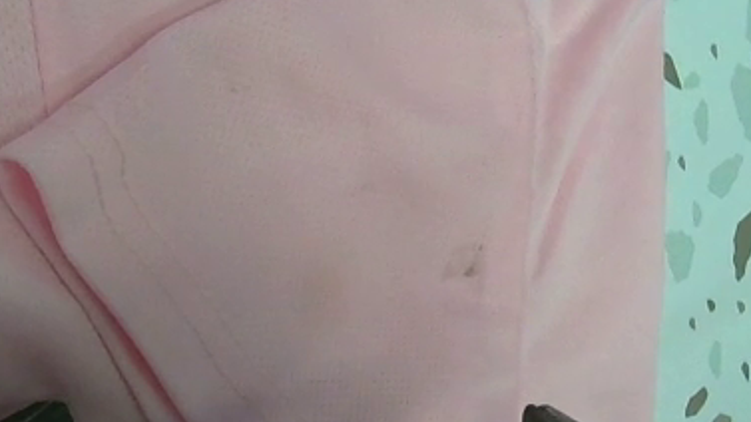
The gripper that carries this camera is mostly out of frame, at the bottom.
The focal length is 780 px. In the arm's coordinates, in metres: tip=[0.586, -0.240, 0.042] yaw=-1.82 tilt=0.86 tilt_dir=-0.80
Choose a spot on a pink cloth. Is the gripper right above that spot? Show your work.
Pink cloth: at (325, 213)
Spot straight below the gripper: (263, 403)
Offset right in the image ≈ 0.014 m
Offset up in the image ≈ 0.038 m
Image right, in the arm's axes = (cos(yaw), sin(yaw)) = (cos(-1.82), sin(-1.82)) = (-0.247, -0.969)
Image up, in the arm's axes = (-sin(yaw), cos(yaw)) = (0.969, -0.247)
Move = offset right × image right + offset up × image up = 0.014 × (-0.247, -0.969) + 0.038 × (0.969, -0.247) = (0.033, -0.023) m
Goal = tip + move = (0.586, -0.240) + (0.033, -0.023) = (0.619, -0.263) m
Distance to move = √(0.033² + (-0.023)²) = 0.040 m
Lined up (within 0.02 m)? 0.040 ≥ 0.02, so no
